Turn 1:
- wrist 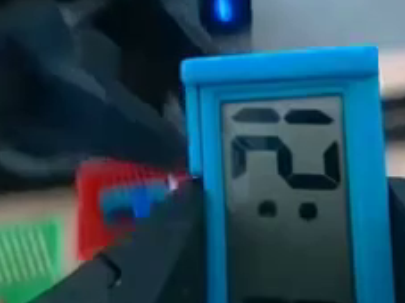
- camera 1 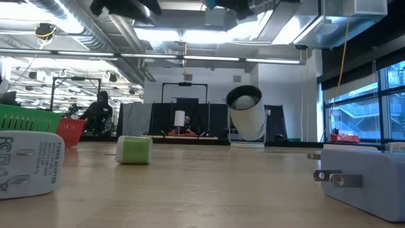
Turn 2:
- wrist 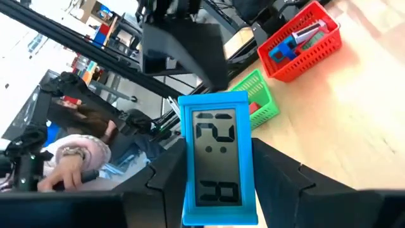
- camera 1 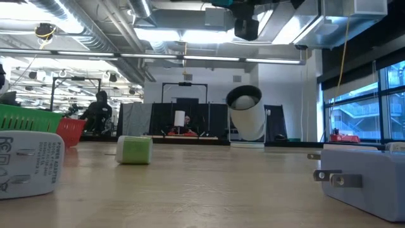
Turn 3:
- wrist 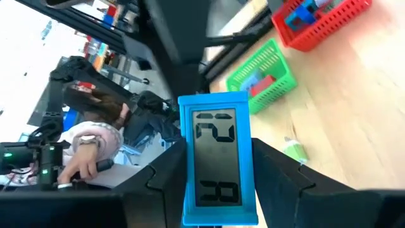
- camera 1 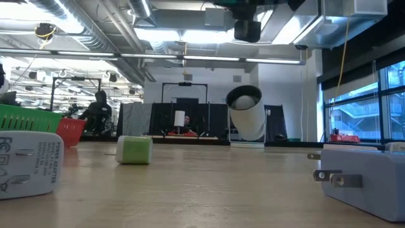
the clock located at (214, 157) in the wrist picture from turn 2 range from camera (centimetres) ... 10
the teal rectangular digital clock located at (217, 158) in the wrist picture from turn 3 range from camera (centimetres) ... 10
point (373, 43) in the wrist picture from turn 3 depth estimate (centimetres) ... 33
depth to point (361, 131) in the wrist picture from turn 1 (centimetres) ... 10
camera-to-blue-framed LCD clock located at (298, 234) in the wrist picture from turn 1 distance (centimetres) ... 10
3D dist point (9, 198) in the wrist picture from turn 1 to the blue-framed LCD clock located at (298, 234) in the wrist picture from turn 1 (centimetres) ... 55
